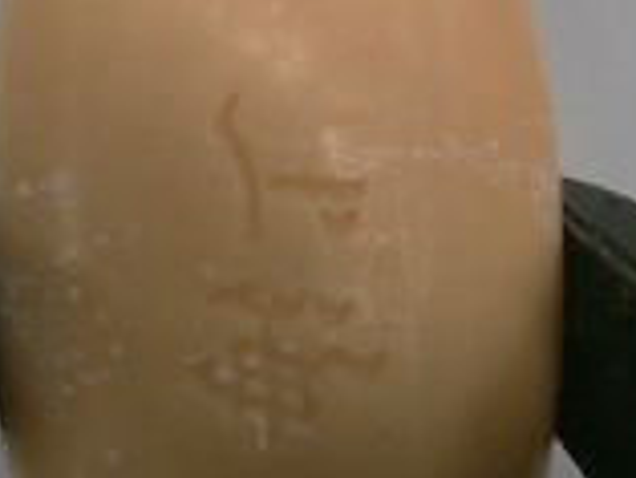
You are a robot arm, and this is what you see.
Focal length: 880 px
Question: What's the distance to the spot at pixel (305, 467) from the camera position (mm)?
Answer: 79 millimeters.

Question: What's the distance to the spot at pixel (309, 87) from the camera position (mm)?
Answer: 75 millimeters.

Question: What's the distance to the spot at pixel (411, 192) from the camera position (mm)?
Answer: 78 millimeters.

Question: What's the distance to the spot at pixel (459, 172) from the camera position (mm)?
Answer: 81 millimeters.

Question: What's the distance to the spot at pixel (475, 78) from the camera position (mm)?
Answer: 82 millimeters.

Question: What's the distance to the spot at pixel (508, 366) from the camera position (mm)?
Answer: 85 millimeters.

